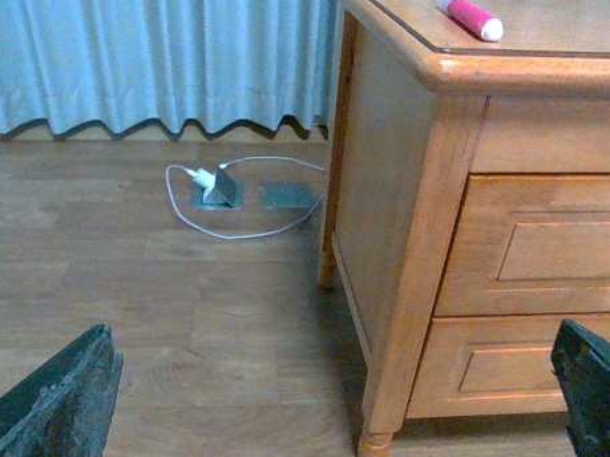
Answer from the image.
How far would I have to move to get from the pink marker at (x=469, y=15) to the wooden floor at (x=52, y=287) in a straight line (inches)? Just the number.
32.1
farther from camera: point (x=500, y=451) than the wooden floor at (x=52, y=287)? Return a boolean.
False
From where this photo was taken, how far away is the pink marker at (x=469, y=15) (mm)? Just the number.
416
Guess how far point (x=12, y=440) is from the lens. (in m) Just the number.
0.067
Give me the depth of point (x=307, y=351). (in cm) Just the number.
83.4
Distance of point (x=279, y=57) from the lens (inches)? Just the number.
56.1
